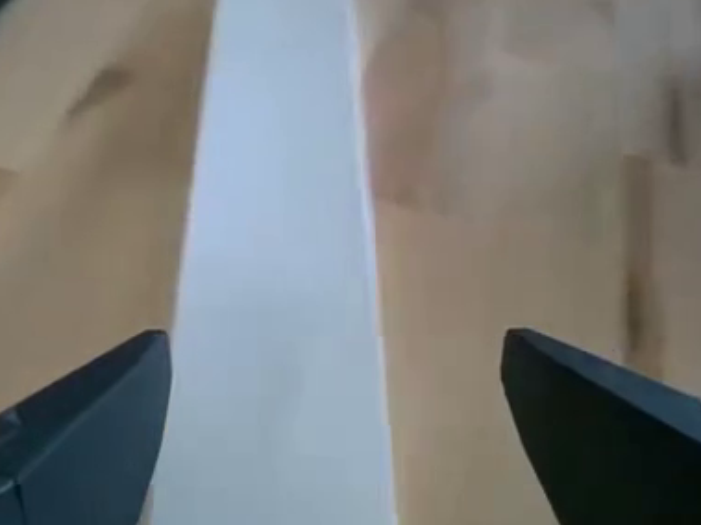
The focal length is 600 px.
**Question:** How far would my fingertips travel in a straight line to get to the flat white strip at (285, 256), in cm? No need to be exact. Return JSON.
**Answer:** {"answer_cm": 5}

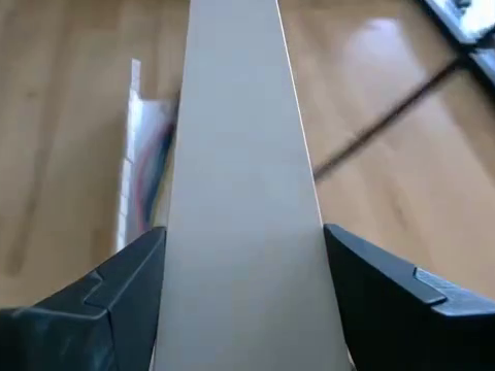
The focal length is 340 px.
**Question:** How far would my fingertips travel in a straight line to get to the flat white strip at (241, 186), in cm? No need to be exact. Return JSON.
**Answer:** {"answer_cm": 2}

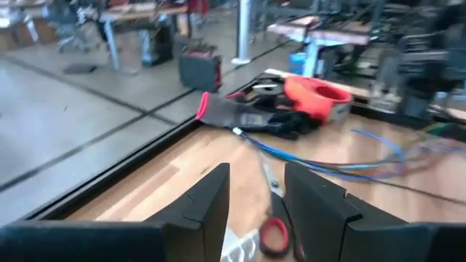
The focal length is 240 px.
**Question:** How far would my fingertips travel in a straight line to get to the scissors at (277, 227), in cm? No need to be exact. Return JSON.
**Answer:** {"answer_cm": 20}

